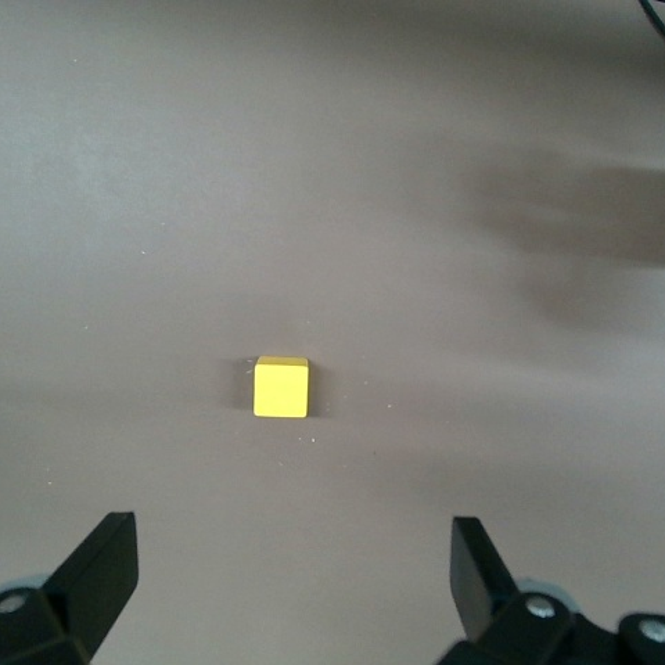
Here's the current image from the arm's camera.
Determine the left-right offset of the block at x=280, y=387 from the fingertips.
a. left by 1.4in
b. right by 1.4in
a. left by 1.4in
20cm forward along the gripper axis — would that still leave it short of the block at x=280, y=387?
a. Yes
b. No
a. Yes
